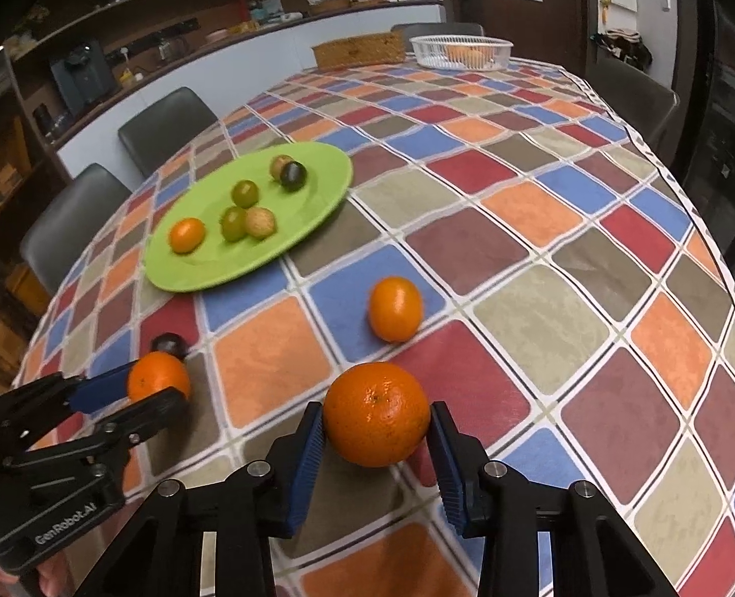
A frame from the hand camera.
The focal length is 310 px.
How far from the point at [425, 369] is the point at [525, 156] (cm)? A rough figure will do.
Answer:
26
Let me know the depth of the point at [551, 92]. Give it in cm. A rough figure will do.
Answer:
44
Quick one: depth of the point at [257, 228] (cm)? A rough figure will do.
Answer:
23
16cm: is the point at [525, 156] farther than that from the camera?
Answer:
Yes
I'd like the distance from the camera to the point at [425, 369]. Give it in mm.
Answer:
158
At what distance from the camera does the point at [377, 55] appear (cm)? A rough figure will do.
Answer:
69
